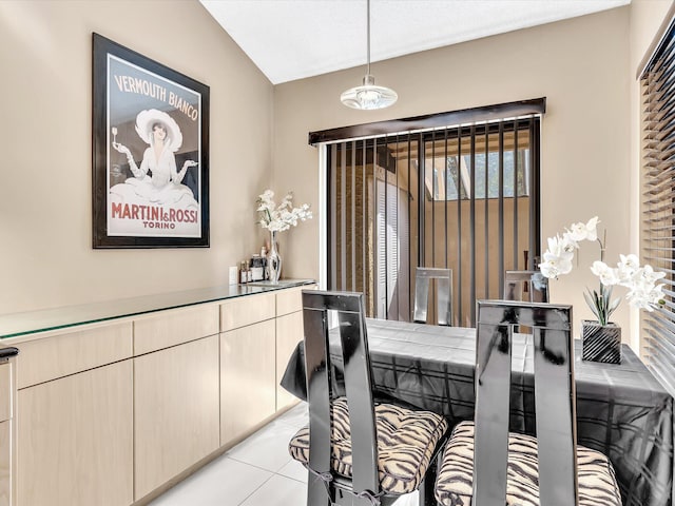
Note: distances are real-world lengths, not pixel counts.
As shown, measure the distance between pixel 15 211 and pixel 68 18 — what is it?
103cm

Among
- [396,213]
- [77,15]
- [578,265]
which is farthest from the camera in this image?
[396,213]

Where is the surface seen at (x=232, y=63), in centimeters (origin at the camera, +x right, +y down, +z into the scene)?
(-82, -148, 304)

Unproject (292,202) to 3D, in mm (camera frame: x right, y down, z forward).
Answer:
(-405, -453, 3510)

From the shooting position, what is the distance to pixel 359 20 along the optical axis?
271 centimetres

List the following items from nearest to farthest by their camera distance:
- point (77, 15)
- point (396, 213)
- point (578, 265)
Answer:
point (77, 15), point (578, 265), point (396, 213)

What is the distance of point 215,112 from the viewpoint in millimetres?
2902

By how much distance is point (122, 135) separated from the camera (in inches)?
88.3

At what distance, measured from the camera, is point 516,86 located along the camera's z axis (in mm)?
2680

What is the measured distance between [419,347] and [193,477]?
58.2 inches

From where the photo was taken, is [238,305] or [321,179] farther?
[321,179]

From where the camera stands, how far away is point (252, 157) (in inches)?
130

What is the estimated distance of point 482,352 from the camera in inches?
44.1

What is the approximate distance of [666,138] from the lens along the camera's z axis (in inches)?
72.9

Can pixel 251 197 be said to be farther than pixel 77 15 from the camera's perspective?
Yes

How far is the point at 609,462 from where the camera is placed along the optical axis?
1.30 metres

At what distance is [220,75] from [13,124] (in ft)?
4.94

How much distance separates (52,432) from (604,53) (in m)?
3.54

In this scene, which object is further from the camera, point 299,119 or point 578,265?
point 299,119

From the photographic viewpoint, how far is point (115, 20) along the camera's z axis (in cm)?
221

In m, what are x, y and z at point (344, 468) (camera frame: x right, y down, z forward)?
(0.02, 0.78, 1.40)

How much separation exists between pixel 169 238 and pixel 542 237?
8.13ft

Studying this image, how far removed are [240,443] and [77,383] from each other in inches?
49.1
